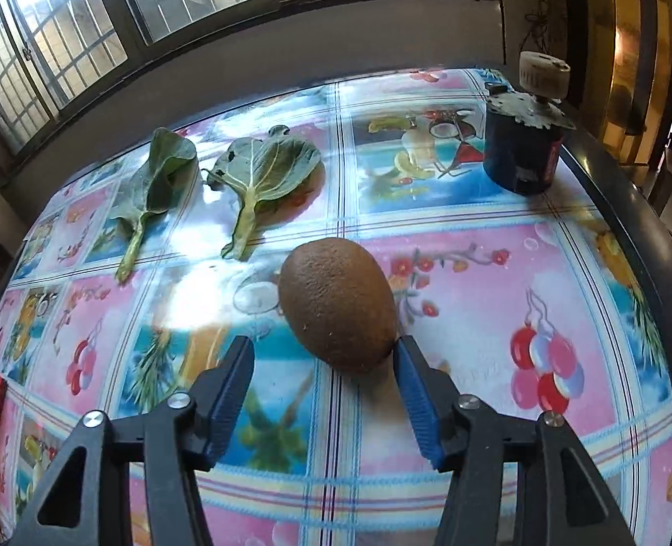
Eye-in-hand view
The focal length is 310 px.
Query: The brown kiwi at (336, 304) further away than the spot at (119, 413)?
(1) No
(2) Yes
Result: 1
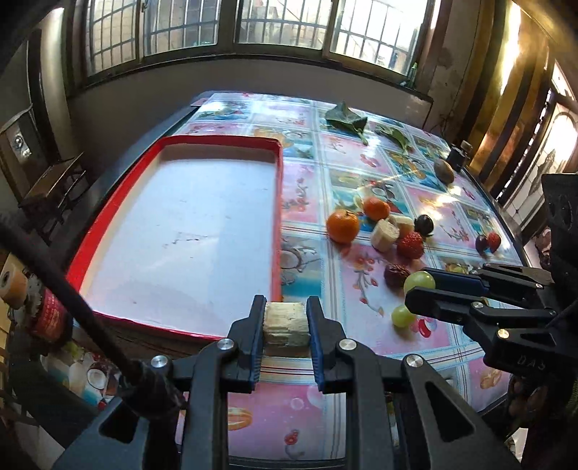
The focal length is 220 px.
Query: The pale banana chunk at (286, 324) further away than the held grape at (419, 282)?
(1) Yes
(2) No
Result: 2
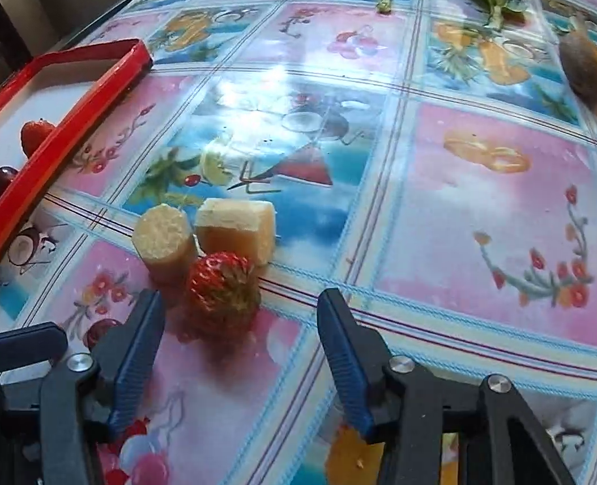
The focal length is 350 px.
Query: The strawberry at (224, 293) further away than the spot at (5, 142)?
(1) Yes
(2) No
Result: 2
